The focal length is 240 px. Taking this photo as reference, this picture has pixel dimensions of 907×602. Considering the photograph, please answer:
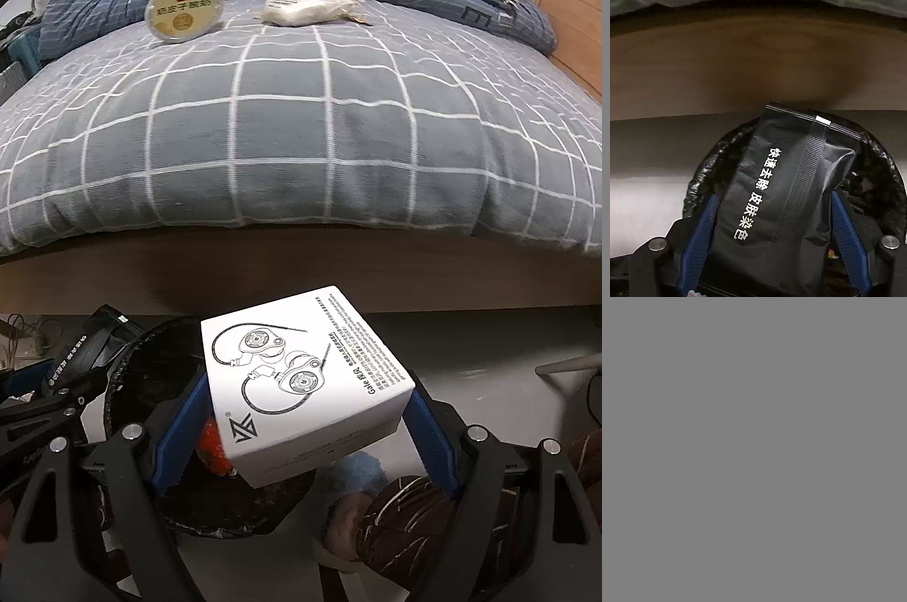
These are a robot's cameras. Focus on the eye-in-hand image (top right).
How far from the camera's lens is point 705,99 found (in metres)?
0.25

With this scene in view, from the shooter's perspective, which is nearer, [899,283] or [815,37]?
[899,283]

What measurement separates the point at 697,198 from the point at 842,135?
0.19m

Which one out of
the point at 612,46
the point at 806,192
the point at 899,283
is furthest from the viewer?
the point at 612,46

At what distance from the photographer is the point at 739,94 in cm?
24.5

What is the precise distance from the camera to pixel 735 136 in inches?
11.16

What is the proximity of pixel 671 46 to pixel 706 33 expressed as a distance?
29 mm

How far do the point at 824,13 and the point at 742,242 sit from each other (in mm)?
137

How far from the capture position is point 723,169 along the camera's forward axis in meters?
0.29

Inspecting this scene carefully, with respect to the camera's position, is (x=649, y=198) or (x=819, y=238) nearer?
(x=819, y=238)

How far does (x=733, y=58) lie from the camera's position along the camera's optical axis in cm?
17.6

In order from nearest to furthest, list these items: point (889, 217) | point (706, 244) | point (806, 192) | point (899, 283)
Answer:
point (899, 283) < point (706, 244) < point (806, 192) < point (889, 217)

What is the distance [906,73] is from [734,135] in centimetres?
20.1

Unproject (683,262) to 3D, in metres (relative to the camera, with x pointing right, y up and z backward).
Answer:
(-0.024, -0.037, -0.071)

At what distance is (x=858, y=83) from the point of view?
22.3 cm

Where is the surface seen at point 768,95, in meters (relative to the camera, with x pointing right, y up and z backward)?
(0.011, 0.055, -0.251)

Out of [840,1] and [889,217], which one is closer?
[840,1]

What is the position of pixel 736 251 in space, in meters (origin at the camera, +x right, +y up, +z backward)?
(-0.010, -0.047, -0.104)

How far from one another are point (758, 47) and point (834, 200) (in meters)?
0.12

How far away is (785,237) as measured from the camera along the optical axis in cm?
10.8

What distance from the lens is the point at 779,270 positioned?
101 millimetres

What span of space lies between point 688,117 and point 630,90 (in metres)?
0.34

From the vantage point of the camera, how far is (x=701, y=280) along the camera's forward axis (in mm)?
98
